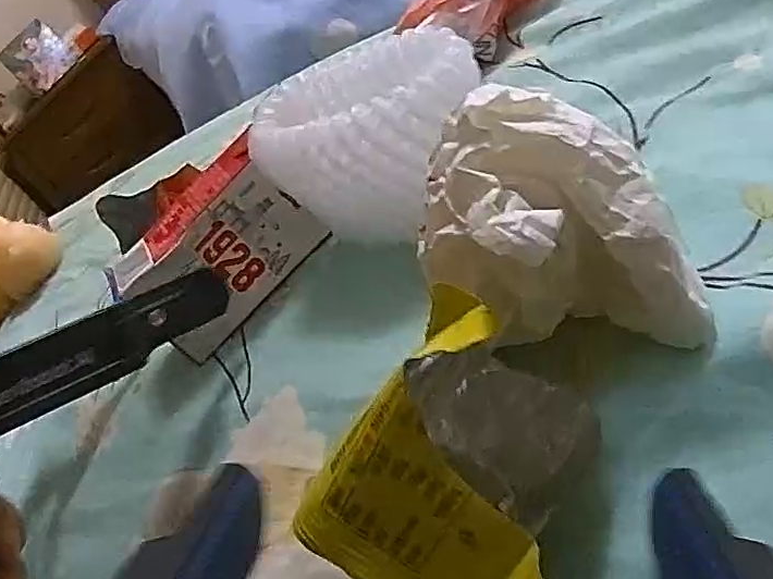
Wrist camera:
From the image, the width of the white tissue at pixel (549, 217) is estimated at 2.0 inches.
